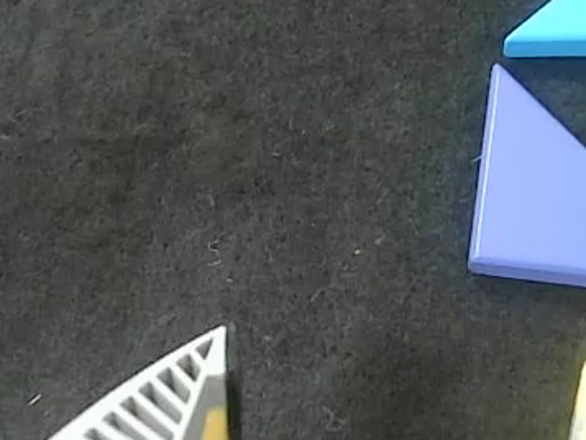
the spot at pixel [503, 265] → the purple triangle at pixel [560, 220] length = 1.4 cm.
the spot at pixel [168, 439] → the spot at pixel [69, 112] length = 11.6 cm.
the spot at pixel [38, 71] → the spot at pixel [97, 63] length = 1.7 cm.
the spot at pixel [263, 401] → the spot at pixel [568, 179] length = 7.7 cm.
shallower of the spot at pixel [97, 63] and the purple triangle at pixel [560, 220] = The purple triangle at pixel [560, 220].
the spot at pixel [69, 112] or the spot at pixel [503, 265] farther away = The spot at pixel [69, 112].
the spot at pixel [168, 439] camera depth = 9.9 cm.
